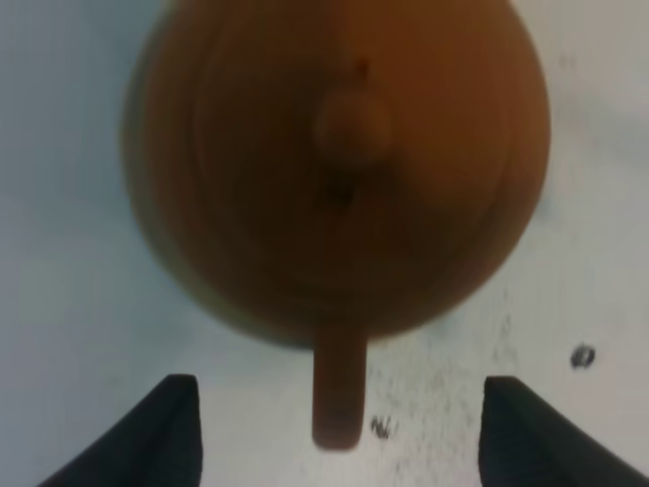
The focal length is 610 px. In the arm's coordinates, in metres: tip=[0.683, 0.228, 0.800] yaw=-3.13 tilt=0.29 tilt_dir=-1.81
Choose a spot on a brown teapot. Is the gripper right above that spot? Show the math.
Brown teapot: at (335, 163)
Spot straight below the gripper: (343, 384)
Offset right in the image: about -0.002 m
Offset up in the image: about 0.046 m
Image right, in the arm's axes = (cos(yaw), sin(yaw)) = (cos(-3.13), sin(-3.13)) = (-1.000, -0.012)
Image up, in the arm's axes = (-sin(yaw), cos(yaw)) = (0.012, -1.000)
Move = offset right * image right + offset up * image up = -0.002 * (-1.000, -0.012) + 0.046 * (0.012, -1.000) = (0.003, -0.046) m
Target = tip + move = (0.683, 0.228) + (0.003, -0.046) = (0.686, 0.182) m
Length of the move = sqrt(0.003^2 + (-0.046)^2) = 0.046 m
Lined up (within 0.02 m)? 0.046 >= 0.02, so no
